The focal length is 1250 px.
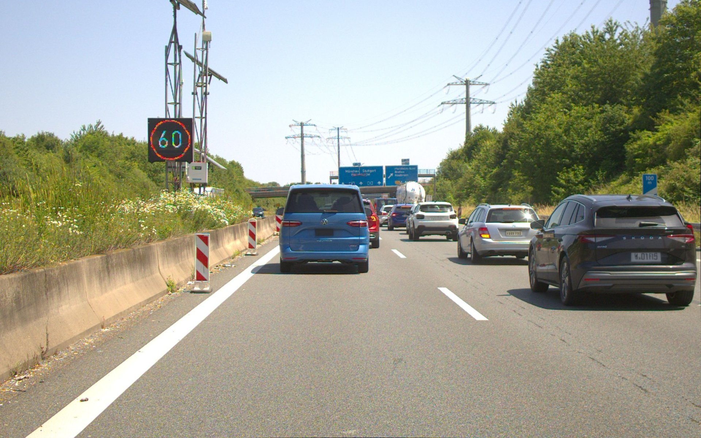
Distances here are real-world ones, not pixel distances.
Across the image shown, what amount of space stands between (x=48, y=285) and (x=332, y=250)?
1364cm

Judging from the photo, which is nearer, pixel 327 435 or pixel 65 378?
pixel 327 435

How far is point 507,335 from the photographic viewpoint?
14092 millimetres

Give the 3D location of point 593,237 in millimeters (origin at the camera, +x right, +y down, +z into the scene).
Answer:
(3415, 320, 17448)

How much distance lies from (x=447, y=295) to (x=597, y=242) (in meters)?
3.76

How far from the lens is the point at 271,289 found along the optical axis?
21.4m

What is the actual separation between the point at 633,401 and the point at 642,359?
8.32ft

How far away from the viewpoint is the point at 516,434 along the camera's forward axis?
26.6ft

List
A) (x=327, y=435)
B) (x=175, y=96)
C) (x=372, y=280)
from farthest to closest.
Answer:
(x=175, y=96) → (x=372, y=280) → (x=327, y=435)

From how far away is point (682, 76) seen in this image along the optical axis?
77.9 meters

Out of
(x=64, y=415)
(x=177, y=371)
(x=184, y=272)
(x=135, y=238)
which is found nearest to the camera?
(x=64, y=415)

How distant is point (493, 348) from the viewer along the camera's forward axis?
1297 cm

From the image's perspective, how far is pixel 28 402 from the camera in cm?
938

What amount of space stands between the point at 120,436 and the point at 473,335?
667 cm

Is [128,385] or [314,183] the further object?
[314,183]

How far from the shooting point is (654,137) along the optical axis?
73459mm

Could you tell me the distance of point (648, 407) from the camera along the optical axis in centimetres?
925

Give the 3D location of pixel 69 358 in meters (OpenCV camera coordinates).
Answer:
(-2.65, 1.36, 11.88)

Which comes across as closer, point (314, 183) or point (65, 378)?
point (65, 378)

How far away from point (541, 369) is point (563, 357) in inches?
39.0

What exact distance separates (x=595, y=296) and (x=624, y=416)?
28.2ft

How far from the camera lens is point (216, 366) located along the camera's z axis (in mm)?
11385

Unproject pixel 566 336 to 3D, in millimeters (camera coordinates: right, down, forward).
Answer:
(2461, 1367, 14101)
